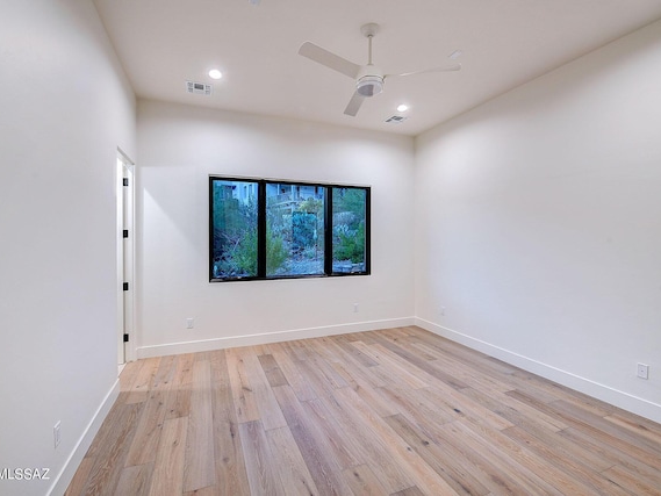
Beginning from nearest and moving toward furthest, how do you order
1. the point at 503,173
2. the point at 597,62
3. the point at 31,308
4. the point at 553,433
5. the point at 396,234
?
the point at 31,308
the point at 553,433
the point at 597,62
the point at 503,173
the point at 396,234

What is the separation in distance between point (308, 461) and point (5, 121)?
2335mm

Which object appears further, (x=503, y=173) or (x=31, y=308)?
(x=503, y=173)

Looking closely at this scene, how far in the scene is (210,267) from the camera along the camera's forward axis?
3.85 meters

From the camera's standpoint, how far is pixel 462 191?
417cm

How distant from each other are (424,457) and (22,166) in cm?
271

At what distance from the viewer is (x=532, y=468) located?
1924 mm

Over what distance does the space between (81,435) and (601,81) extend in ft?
15.8

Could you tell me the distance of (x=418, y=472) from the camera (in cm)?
187

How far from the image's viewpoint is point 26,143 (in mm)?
1360

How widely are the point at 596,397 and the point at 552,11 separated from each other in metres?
3.17

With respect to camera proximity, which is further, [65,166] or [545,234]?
[545,234]

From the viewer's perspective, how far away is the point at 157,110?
3601 millimetres

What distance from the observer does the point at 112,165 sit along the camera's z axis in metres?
2.56

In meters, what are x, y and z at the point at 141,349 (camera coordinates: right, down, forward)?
(-2.23, 1.19, 3.55)

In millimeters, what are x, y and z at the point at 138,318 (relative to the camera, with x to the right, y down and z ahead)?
(-2249, 830, 3534)

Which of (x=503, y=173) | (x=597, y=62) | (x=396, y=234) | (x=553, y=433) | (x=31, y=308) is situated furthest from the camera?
(x=396, y=234)

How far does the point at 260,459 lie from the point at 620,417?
2805 millimetres

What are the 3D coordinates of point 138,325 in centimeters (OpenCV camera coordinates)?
(-225, 91, 354)

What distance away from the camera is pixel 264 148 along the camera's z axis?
13.4 feet

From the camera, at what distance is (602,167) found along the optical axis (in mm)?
2753

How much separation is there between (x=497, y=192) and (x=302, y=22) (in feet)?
9.11
